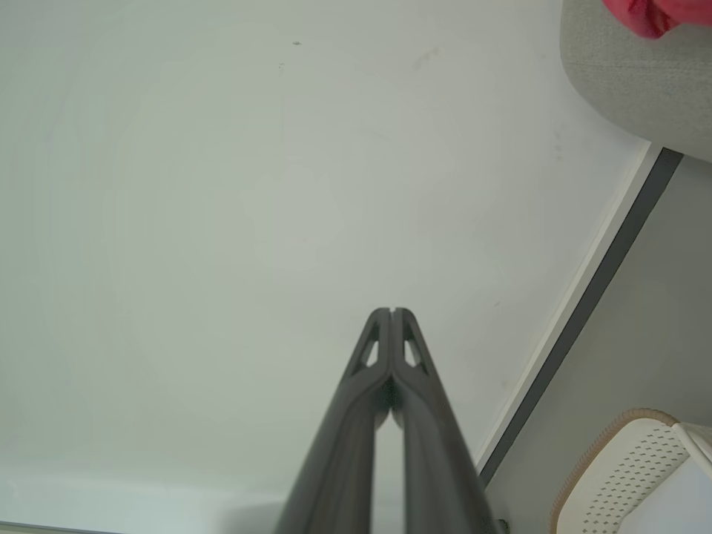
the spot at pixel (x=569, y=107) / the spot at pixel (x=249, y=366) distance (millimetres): 715
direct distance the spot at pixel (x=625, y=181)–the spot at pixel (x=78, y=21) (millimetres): 781
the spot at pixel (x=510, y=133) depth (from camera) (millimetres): 516
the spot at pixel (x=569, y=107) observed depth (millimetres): 496
